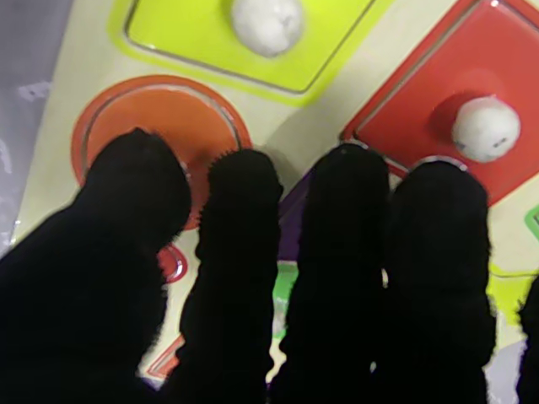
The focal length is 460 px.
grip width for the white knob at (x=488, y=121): 13 mm.
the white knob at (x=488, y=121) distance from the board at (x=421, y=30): 24 mm.
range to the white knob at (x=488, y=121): 98 mm.
